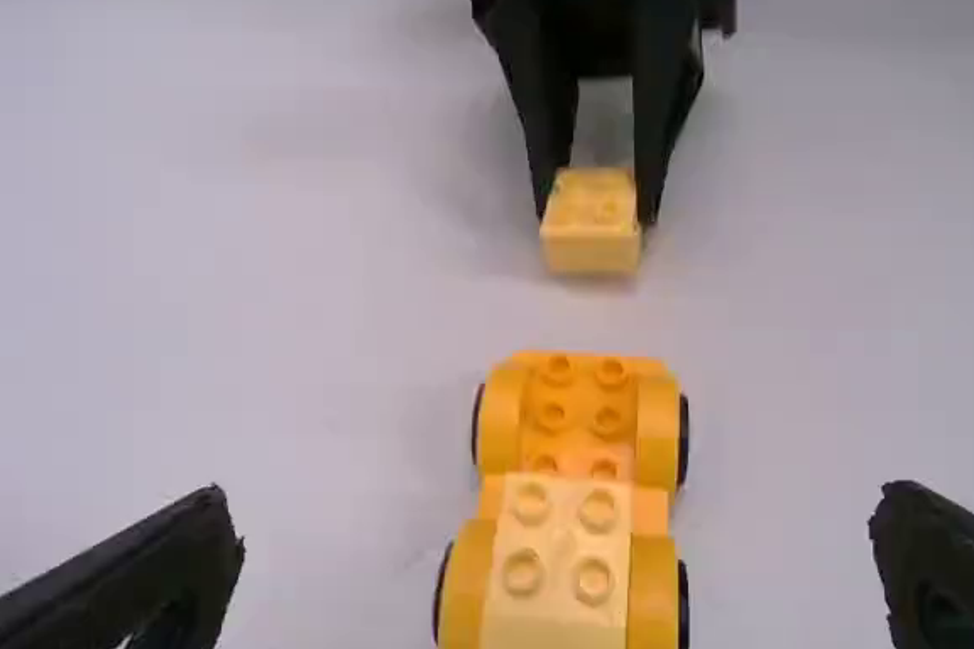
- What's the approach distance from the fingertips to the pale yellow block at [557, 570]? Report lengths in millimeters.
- That'd be 35 millimeters.
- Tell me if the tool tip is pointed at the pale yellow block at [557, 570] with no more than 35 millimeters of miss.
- no
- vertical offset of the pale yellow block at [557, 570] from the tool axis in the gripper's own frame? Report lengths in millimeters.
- Go 52 millimeters down.
